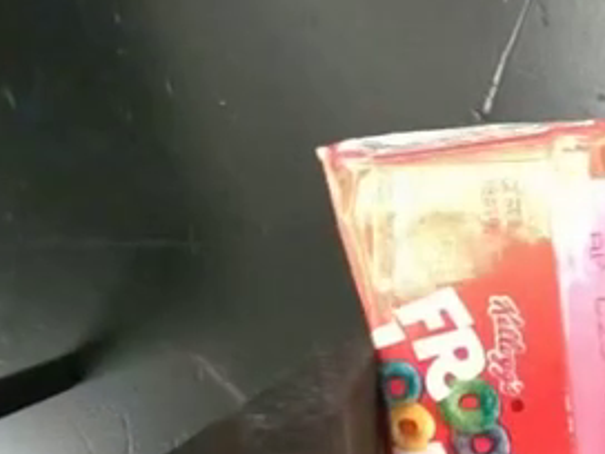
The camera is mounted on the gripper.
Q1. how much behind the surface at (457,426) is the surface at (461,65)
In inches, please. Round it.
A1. 5 in

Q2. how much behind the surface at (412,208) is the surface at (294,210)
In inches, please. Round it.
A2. 5 in

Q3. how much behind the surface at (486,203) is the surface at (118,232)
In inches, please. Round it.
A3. 6 in

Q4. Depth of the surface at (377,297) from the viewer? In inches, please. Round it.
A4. 4 in

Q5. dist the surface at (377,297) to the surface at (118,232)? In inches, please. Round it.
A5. 7 in

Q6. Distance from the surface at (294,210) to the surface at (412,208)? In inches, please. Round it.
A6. 5 in

